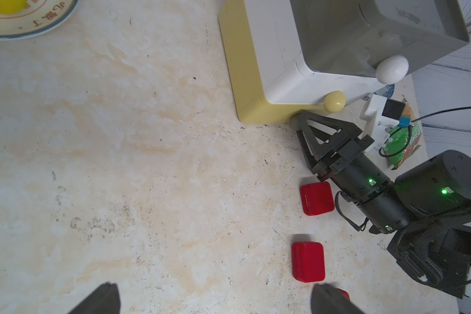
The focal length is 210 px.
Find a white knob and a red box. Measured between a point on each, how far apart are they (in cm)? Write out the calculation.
White knob: at (392, 69), depth ≈ 23.3 cm
Red box: at (306, 251), depth ≈ 35.6 cm
Offset across the image ≈ 23.8 cm
Depth offset = 35.6 - 23.3 = 12.3 cm
Straight-line distance = √(offset across the image² + depth offset²) = √(23.8² + 12.3²) = 26.8 cm
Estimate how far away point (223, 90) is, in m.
0.374
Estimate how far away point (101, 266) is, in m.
0.248
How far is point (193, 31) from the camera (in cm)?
37.1
